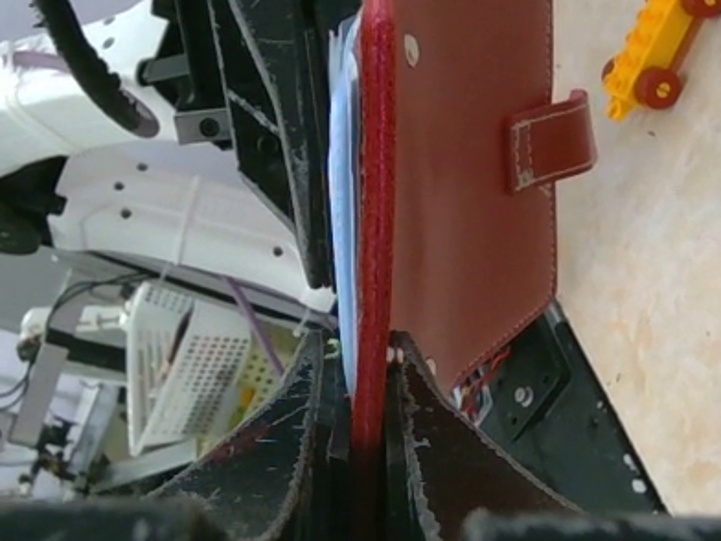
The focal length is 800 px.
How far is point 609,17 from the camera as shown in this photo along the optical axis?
622 millimetres

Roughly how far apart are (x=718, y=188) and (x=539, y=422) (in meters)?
0.192

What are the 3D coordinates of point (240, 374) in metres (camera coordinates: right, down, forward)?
(-0.153, 0.131, 1.026)

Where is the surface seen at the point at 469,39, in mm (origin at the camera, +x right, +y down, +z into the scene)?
(23, -49, 166)

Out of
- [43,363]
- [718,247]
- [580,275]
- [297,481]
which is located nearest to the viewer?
[297,481]

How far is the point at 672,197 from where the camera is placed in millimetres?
489

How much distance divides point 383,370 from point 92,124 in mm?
349

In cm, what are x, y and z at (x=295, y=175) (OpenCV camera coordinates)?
(-1.4, -2.0, 17.1)

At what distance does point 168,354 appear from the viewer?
1237 mm

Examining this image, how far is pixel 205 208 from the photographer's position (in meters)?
0.536

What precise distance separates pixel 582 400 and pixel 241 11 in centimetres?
39.3

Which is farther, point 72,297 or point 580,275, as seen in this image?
point 72,297

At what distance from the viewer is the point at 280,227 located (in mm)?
549

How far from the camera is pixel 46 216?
0.513m

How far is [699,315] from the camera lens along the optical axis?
1.436 feet

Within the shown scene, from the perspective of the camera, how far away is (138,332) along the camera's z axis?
49.51 inches

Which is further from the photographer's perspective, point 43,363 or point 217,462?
point 43,363

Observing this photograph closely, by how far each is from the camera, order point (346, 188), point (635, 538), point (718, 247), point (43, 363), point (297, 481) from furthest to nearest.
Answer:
point (43, 363) > point (718, 247) > point (346, 188) > point (297, 481) > point (635, 538)

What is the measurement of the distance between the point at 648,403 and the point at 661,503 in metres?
0.058

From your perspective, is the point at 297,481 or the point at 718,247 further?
the point at 718,247

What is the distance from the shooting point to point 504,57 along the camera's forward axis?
0.586 feet

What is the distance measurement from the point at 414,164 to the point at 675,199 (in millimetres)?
379

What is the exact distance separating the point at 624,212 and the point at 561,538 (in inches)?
20.73
